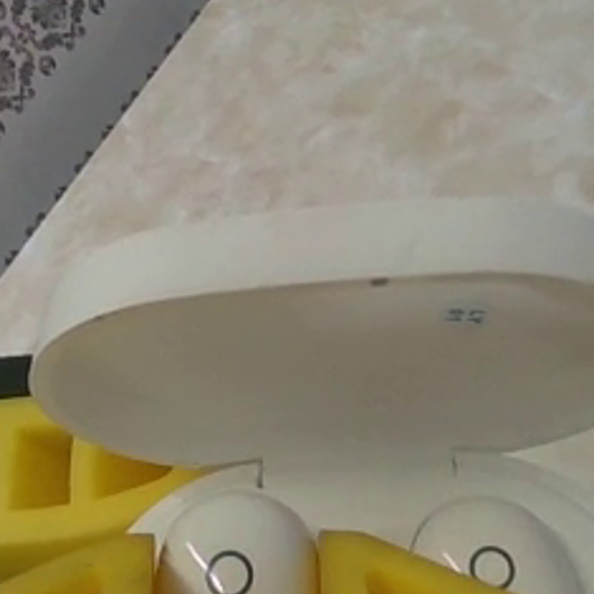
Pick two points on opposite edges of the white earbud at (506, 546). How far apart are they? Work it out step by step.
Physical size ≈ 1.4 cm
Edge pixels: (431, 516), (577, 574)
Size in pixels = √((577 - 431)² + (574 - 516)²) = 157 px
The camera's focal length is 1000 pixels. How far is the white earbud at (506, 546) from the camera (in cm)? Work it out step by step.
Depth = focal length × physical size / size in pixels = 1000 × 1.4 / 157 = 8.9 cm
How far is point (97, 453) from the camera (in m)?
0.121
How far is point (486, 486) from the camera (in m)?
0.102
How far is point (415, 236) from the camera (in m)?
0.079
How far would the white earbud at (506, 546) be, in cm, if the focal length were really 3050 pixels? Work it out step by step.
Depth = focal length × physical size / size in pixels = 3050 × 1.4 / 157 = 27.2 cm
